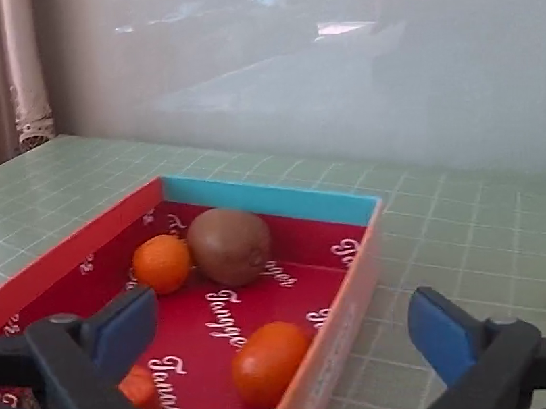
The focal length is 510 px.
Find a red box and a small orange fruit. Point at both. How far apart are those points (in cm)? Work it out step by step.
Red box: pixel (316, 282), depth ≈ 33.1 cm
Small orange fruit: pixel (162, 260), depth ≈ 31.0 cm
Gap in the image plane ≈ 10.0 cm
Depth gap = 33.1 - 31.0 = 2.1 cm
Straight-line distance = √(gap in the image plane² + depth gap²) = √(10.0² + 2.1²) = 10.2 cm
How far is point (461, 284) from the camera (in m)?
0.32
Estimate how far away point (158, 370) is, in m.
0.26
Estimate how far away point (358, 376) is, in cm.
24.9
